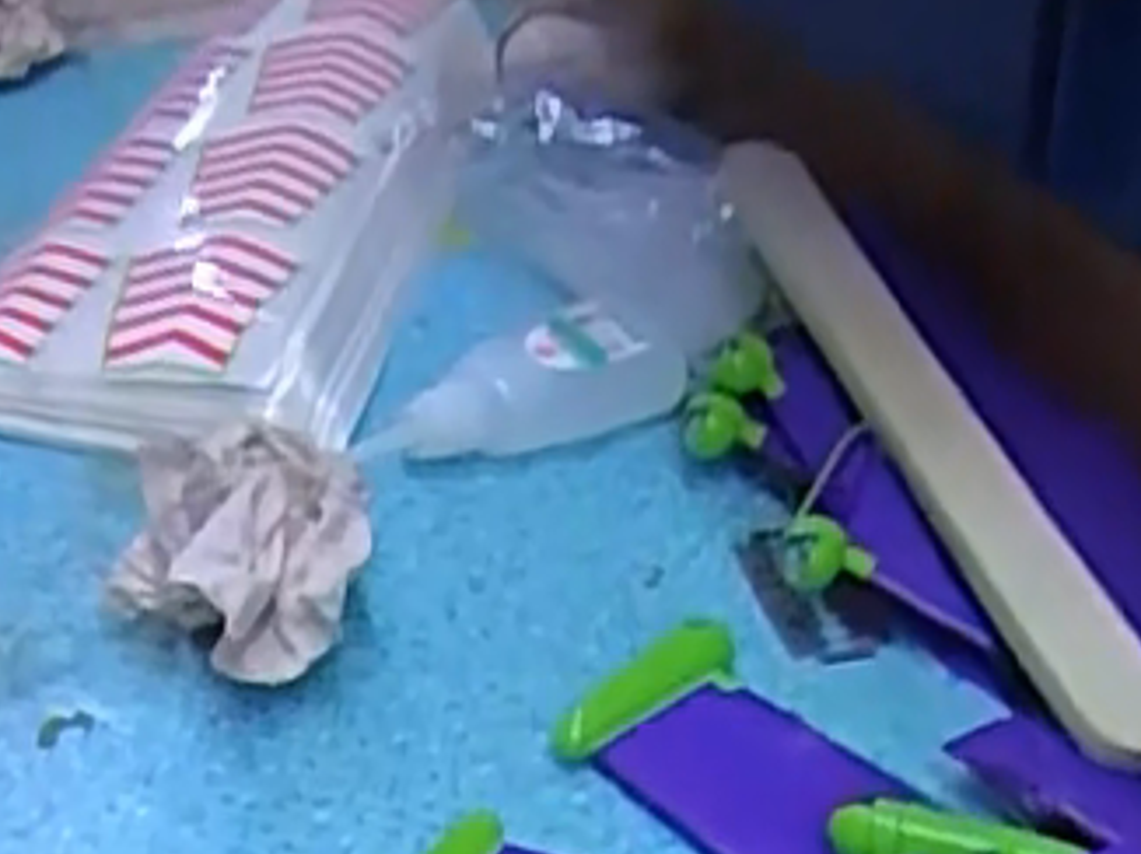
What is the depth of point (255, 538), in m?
0.365
